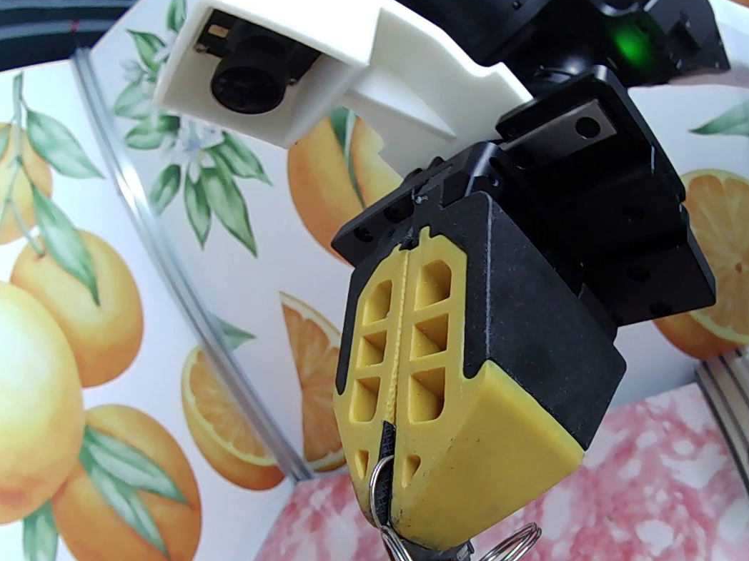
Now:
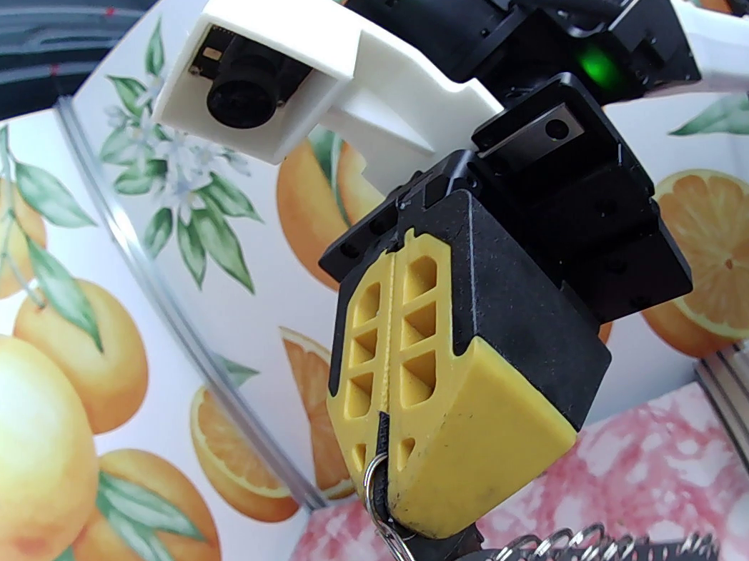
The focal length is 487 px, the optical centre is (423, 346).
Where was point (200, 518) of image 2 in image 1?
[183, 480]
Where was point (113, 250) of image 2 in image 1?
[118, 204]
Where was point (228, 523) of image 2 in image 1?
[211, 487]
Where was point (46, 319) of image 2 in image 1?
[44, 268]
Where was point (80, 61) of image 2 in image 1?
[100, 18]
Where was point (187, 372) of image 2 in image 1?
[182, 332]
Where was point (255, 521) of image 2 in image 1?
[239, 487]
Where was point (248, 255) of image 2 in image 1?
[253, 217]
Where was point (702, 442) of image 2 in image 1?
[698, 444]
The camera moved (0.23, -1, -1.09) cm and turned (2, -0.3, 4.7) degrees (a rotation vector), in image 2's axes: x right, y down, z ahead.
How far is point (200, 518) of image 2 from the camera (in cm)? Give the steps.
Match in image 1: (183, 480)
Lens distortion: too large to triangulate
Depth by eye: about 65.7 cm
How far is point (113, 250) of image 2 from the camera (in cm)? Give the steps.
Match in image 1: (118, 204)
Lens distortion: too large to triangulate
Depth by eye: about 67.8 cm
